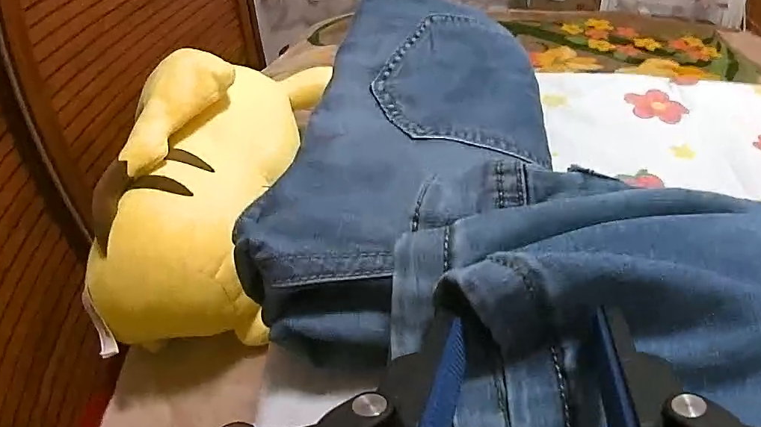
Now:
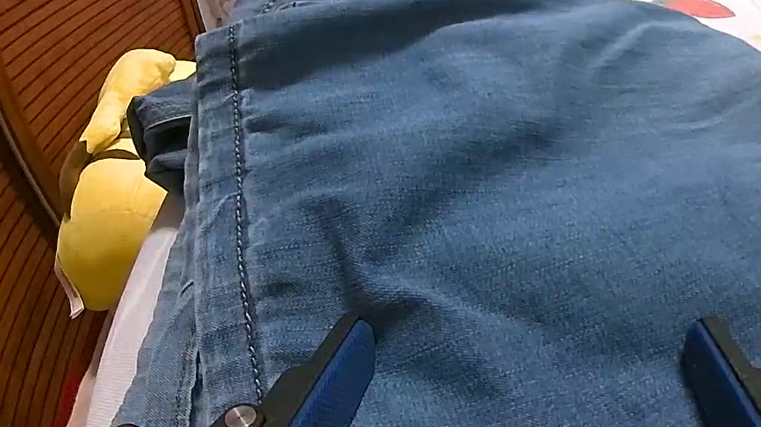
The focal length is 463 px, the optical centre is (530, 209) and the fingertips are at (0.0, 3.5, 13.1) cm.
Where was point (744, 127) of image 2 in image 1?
out of view
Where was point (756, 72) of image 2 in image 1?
out of view
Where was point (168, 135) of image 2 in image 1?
[301, 295]
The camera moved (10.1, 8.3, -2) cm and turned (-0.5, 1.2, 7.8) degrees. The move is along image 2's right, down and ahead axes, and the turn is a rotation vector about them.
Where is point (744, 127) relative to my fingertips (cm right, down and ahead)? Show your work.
In image 1: out of view, so can't triangulate
Depth ≈ 17.9 cm
Right of the camera ≈ 9.1 cm
Down from the camera ≈ -3.5 cm
Offset = (right, down, depth) − fingertips = (9.1, -3.5, 17.9) − (0.0, 3.5, 13.1) = (9.1, -7.0, 4.8) cm
Between the fingers? no
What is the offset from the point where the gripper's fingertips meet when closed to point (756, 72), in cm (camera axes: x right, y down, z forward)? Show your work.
In image 1: out of view, so can't triangulate
Depth ≈ 20.4 cm
Right of the camera ≈ 11.3 cm
Down from the camera ≈ -6.9 cm
Offset = (right, down, depth) − fingertips = (11.3, -6.9, 20.4) − (0.0, 3.5, 13.1) = (11.3, -10.4, 7.3) cm
Between the fingers? no
